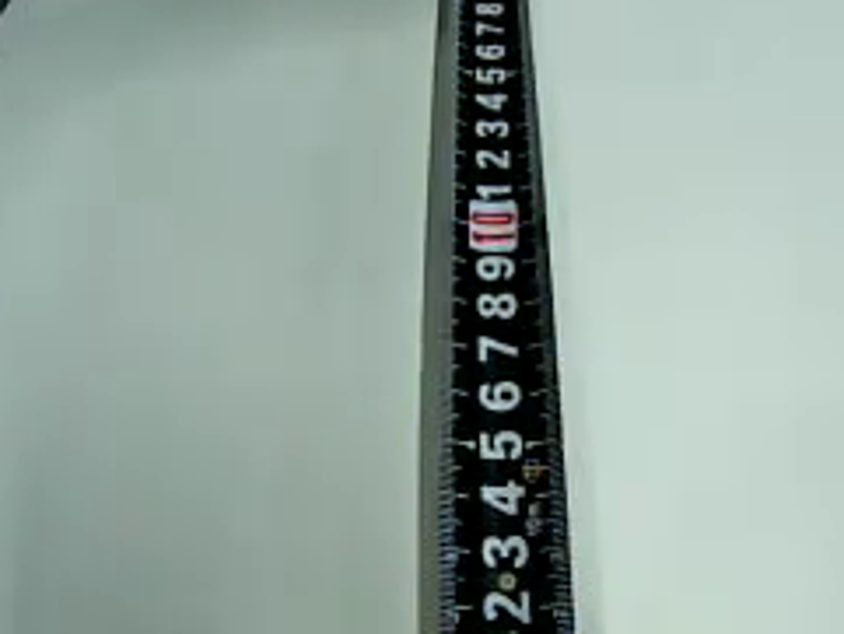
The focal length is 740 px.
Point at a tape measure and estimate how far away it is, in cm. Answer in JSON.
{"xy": [502, 495], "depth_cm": 12.7}
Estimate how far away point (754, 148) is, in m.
0.19
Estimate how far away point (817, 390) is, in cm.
15.8
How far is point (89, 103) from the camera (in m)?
0.20
